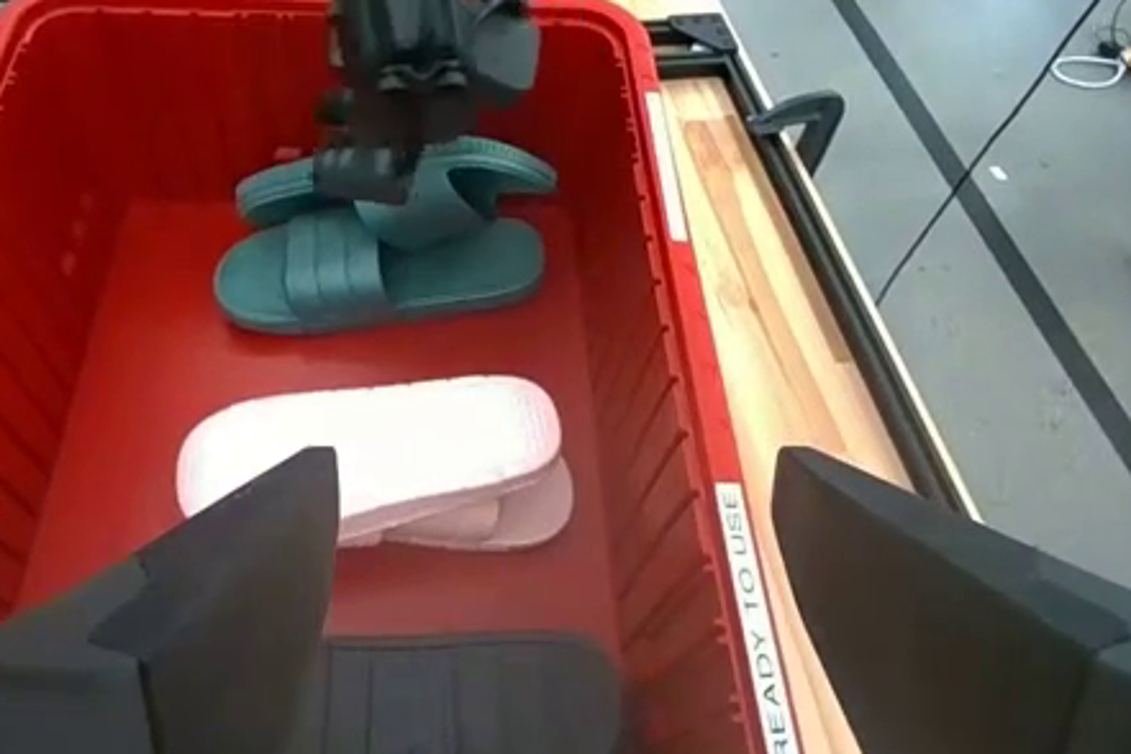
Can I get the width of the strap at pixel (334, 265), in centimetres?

around 7.3 centimetres

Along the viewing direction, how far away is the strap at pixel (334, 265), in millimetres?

around 618 millimetres

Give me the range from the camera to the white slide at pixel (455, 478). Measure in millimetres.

around 490 millimetres

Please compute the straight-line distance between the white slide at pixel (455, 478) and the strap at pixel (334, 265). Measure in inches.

around 8.3 inches

